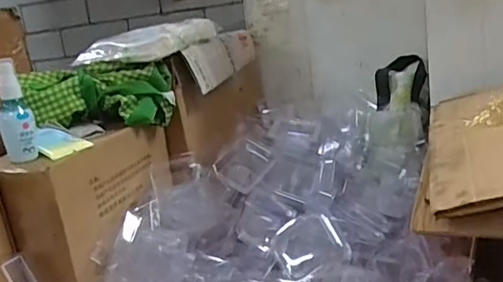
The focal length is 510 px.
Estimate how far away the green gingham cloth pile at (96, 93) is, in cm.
74.2
